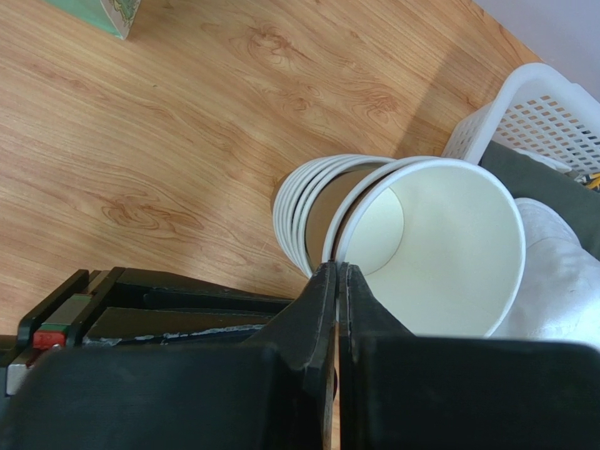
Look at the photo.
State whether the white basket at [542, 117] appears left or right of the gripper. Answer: right
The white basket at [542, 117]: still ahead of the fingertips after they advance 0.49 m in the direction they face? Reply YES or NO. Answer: NO
